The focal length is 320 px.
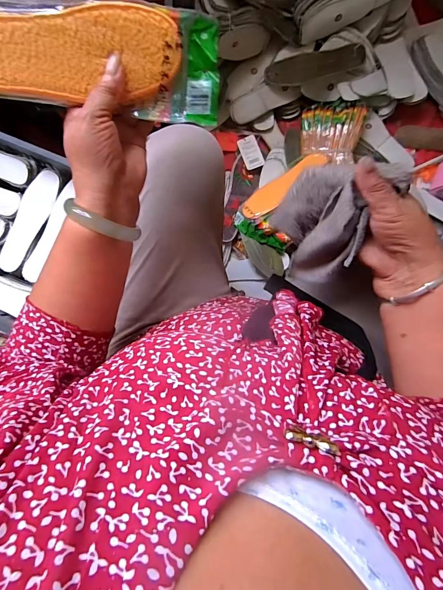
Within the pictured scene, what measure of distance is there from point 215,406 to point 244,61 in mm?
884

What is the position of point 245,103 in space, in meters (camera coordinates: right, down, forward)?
(0.051, -0.482, 0.789)

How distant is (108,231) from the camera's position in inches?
10.49

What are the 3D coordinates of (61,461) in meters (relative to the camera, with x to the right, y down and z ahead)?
(-0.093, 0.095, 0.175)

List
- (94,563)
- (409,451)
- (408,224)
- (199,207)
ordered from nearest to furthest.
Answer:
(94,563), (409,451), (408,224), (199,207)

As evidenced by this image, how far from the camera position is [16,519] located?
0.481ft

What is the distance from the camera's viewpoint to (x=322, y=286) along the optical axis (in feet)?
1.607

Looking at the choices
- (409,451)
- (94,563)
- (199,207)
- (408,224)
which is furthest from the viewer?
(199,207)

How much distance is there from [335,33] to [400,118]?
26.7cm

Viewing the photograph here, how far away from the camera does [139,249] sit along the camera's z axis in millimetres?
397

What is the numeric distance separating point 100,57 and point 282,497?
34.1 cm

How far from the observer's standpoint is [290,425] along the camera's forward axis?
20.5 centimetres

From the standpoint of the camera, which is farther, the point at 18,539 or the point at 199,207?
the point at 199,207

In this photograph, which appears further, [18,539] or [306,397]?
[306,397]

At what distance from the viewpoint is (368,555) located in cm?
17.0

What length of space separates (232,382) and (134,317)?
0.217 metres

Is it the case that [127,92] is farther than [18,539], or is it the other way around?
[127,92]

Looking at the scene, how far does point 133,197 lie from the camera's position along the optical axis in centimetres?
28.3

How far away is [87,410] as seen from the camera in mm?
208

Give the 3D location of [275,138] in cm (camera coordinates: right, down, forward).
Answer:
(12.7, -40.3, 82.5)

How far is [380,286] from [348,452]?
0.650 ft

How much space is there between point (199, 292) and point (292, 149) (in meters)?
0.577

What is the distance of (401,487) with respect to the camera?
19.6cm
